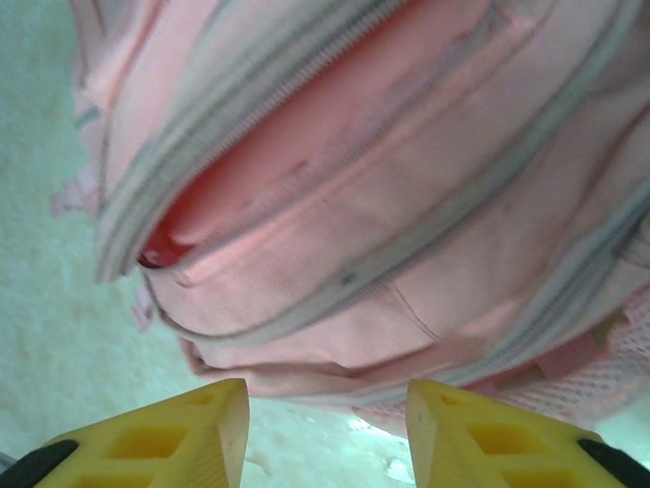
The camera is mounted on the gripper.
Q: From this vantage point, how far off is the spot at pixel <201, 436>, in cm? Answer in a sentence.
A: In camera coordinates, the spot at pixel <201, 436> has a depth of 6.5 cm.
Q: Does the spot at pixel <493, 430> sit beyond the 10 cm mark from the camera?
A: no
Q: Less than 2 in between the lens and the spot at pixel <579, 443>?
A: no
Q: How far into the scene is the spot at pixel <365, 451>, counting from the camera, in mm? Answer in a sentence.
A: The spot at pixel <365, 451> has a depth from the camera of 239 mm.
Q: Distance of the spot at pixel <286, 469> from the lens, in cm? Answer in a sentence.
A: The depth of the spot at pixel <286, 469> is 27.2 cm.
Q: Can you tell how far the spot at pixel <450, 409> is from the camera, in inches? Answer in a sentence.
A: In camera coordinates, the spot at pixel <450, 409> has a depth of 2.9 in.
